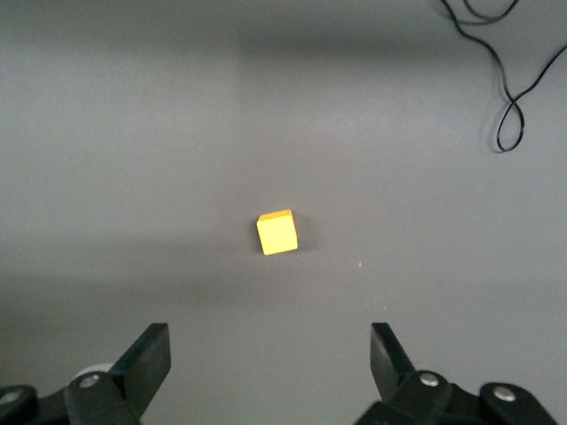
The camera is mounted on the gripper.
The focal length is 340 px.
what depth is the spot at pixel (156, 95) at
Reply in plain English.
Answer: Somewhere near 0.506 m.
Tell me if the spot at pixel (31, 110) is nearer to the camera than 1.1 m.
Answer: yes
The spot at pixel (209, 227) is how far from the spot at pixel (114, 299)? Reply in plain English.
Answer: That's roughly 0.205 m.
Give the depth of the spot at pixel (245, 278) relative to the camera. Reply in plain English.
Answer: It's 0.558 m away.
What's the z-distance of the spot at pixel (209, 227) from the camera? Reply in plain English.
Answer: Around 0.543 m.
What distance is there between the spot at pixel (245, 278) and the spot at pixel (156, 95)? Reply in plain English.
Answer: Around 0.313 m.
How far from the camera would you say the spot at pixel (532, 323) is? Reply in plain English.
Answer: 0.568 m or so.
What's the distance between the spot at pixel (231, 156) and the spot at pixel (31, 110)? Reply in plain English.
Answer: Roughly 0.309 m.
